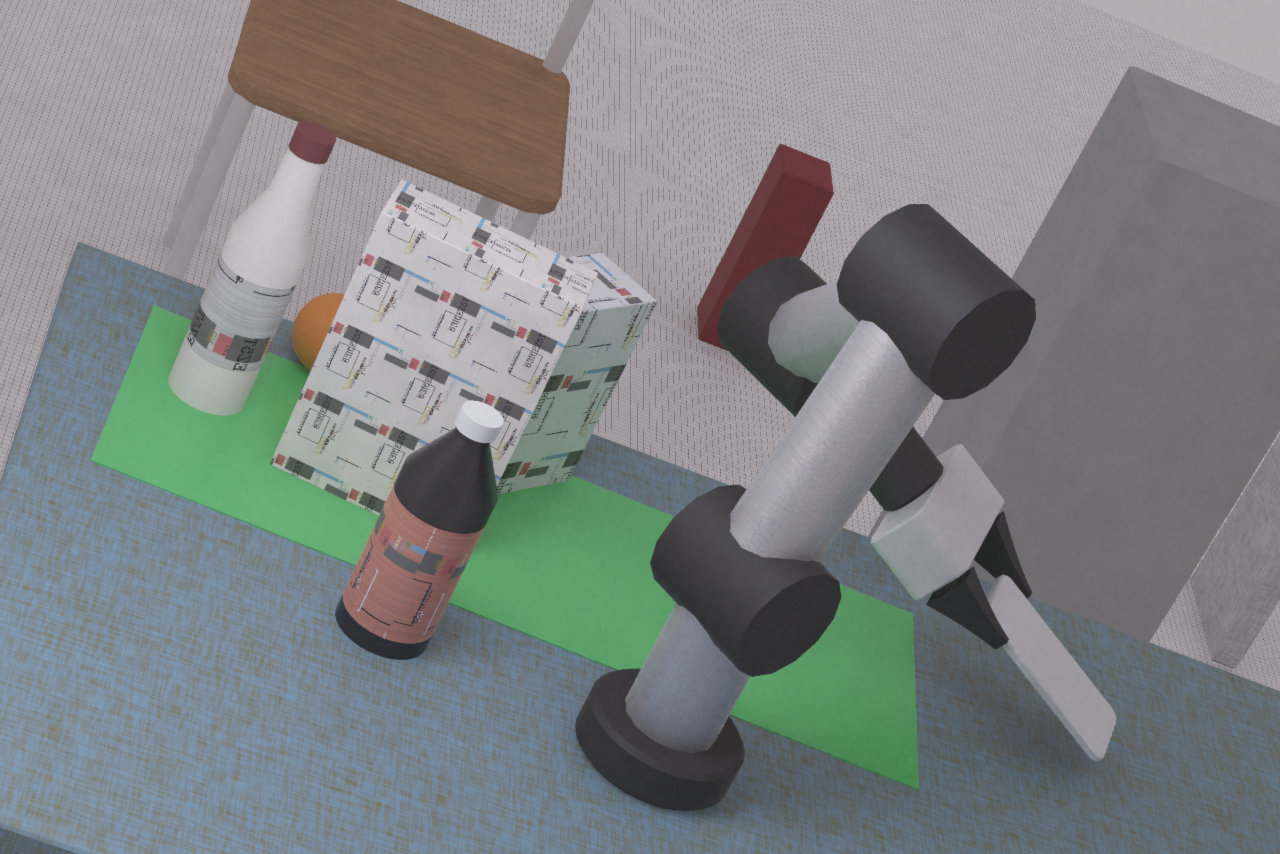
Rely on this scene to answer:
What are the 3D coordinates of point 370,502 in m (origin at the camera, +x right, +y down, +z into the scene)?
(-0.197, 0.055, 2.413)

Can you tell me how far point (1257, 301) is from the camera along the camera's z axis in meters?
3.66

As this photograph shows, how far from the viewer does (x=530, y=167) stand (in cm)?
416.3

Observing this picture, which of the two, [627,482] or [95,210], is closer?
[627,482]

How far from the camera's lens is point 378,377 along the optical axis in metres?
2.37

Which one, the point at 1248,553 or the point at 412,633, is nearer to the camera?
the point at 412,633

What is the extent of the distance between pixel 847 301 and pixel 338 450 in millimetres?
437

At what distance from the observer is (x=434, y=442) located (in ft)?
7.31

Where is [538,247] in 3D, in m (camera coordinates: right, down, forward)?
(-0.073, -0.129, 2.366)

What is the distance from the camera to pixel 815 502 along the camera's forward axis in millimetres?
2175

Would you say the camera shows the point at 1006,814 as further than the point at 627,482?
No

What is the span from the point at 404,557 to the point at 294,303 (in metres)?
2.40

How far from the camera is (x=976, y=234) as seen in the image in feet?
19.10

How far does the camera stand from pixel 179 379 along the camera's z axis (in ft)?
7.99

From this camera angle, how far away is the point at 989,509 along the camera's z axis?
8.268 feet

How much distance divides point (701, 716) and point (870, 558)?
0.46m

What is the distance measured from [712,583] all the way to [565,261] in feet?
0.98
